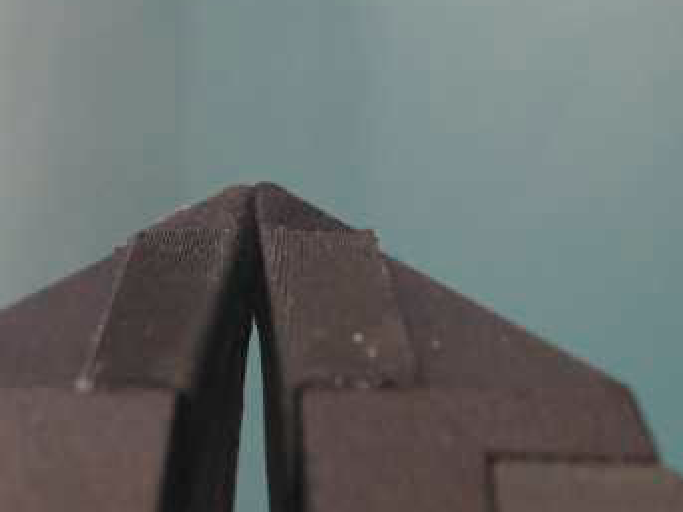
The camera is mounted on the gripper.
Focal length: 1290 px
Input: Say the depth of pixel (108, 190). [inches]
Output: 14.6 in
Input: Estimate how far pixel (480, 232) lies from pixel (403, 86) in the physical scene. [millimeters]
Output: 53 mm
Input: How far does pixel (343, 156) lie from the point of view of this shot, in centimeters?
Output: 36.9 cm
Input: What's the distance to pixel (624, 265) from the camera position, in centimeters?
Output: 34.6 cm
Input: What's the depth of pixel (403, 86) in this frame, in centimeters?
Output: 37.8 cm
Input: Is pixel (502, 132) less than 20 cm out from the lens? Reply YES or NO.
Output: NO
